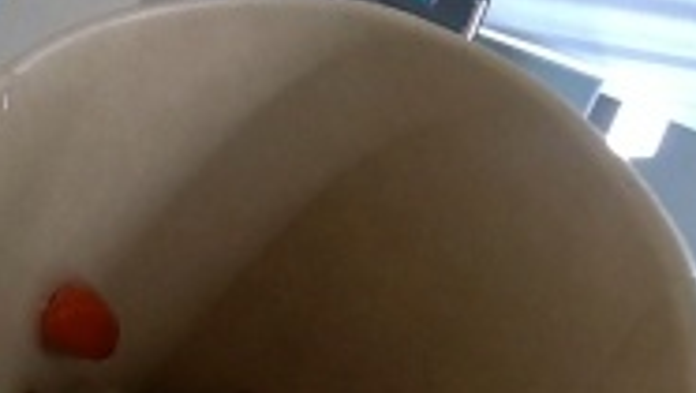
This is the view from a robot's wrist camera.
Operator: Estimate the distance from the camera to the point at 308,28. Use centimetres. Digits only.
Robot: 9.7
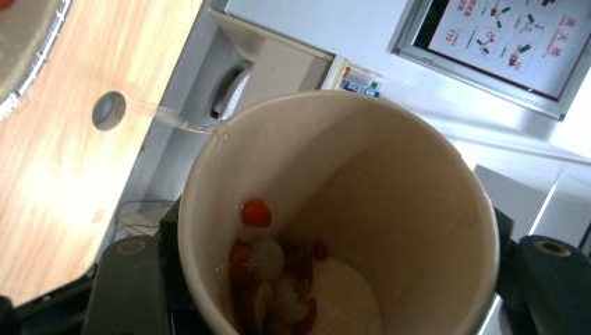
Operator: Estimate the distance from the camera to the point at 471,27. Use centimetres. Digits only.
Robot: 131.4
